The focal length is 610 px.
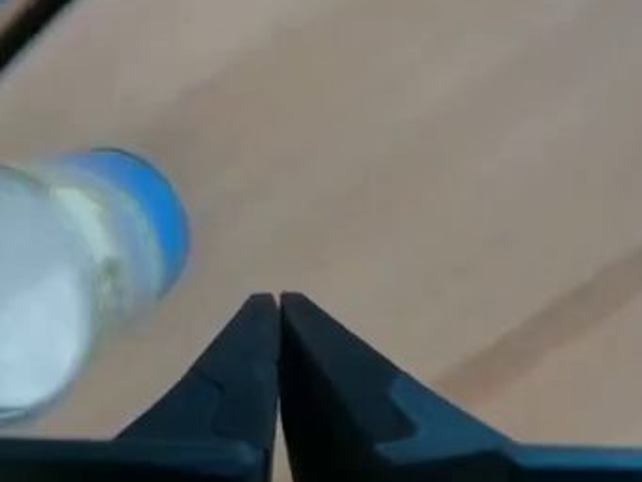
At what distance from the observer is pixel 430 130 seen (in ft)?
0.730

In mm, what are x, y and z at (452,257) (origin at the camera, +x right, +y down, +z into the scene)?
(46, 5, 231)

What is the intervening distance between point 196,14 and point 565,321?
19.9cm

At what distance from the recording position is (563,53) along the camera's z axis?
0.713ft

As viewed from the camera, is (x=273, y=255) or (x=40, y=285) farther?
(x=273, y=255)

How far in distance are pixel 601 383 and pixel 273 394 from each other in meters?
0.252

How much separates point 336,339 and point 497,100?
0.158 metres

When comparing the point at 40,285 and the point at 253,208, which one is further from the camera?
the point at 253,208

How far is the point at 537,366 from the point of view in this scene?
28.5 cm

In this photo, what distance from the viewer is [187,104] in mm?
221

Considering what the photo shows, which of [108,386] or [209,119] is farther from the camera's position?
[108,386]

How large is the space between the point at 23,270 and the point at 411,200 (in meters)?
0.137

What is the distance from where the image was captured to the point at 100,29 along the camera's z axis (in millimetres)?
216

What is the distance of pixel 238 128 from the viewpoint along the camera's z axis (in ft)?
0.731

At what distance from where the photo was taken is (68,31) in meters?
0.216

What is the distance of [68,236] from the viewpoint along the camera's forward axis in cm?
14.8

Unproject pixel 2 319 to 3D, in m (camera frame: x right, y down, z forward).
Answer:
(-0.079, 0.020, 0.141)
